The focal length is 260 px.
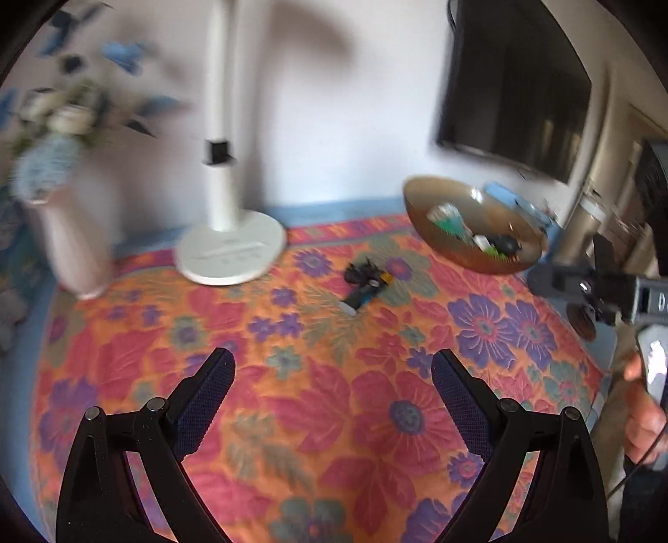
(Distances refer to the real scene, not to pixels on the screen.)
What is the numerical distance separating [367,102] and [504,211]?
0.345 m

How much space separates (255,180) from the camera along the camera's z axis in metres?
0.404

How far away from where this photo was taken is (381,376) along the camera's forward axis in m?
0.228

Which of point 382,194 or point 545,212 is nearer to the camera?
point 382,194

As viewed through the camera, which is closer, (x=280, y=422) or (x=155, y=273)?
(x=280, y=422)

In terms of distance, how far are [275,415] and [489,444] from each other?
0.582ft

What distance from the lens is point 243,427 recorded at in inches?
6.97

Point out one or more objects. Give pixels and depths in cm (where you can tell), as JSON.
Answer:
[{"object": "flowered cloth", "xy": [292, 397], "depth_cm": 20.4}, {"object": "brown bowl", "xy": [421, 225], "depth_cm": 33.8}, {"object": "blue-black strip", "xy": [363, 283], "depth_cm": 30.1}, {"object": "white desk lamp", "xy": [229, 250], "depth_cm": 31.6}, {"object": "dark screen", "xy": [513, 88]}]

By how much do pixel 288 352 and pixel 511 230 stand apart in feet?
1.534

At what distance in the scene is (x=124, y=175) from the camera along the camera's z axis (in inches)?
11.18

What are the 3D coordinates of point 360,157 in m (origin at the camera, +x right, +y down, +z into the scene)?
(0.056, -0.233, 0.454)

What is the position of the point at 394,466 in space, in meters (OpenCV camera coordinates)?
(0.052, 0.152, 0.163)

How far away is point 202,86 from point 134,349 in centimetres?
35.7

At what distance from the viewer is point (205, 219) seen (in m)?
0.358

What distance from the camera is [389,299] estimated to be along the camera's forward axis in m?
0.304

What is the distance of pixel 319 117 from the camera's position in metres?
0.369

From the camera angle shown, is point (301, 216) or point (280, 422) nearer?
point (280, 422)

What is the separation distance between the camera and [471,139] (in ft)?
1.281
